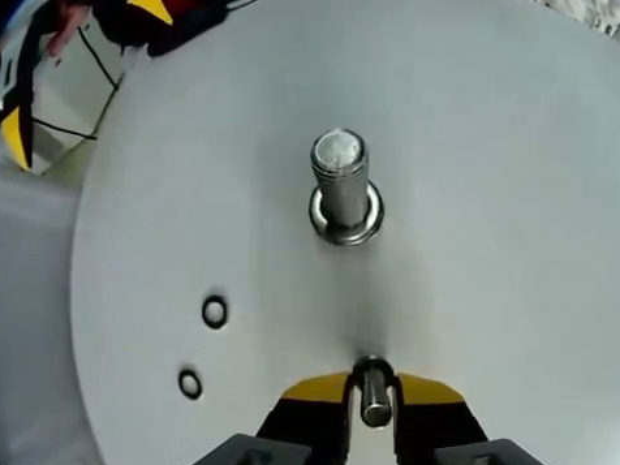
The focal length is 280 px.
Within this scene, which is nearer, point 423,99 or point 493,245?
point 493,245

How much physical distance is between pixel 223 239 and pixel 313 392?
0.349ft

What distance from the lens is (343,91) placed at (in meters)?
0.180

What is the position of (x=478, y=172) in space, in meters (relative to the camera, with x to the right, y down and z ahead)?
(0.101, -0.039, 0.144)

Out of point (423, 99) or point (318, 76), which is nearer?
point (423, 99)

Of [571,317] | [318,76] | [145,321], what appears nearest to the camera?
[571,317]

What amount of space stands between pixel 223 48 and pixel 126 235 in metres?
0.199

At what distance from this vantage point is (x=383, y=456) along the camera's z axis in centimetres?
10.7

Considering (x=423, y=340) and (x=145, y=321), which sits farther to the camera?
(x=145, y=321)

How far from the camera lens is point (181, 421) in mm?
132

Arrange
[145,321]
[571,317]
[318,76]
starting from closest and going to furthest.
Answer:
[571,317] < [145,321] < [318,76]

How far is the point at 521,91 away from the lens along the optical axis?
158 mm

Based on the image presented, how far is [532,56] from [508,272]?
24.3cm

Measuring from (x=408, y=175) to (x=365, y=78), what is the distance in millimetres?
89

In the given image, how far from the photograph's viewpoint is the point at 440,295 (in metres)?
0.128

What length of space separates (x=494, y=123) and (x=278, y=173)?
0.502 ft

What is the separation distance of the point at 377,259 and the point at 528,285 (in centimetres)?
9.1

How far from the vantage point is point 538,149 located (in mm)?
141

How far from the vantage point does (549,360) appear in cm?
10.1

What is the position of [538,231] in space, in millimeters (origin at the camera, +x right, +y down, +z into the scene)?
(137, -4, 125)

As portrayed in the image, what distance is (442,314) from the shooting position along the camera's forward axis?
0.125 meters

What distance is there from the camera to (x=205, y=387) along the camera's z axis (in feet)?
0.447

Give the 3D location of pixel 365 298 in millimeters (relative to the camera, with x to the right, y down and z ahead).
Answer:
(28, 34, 135)
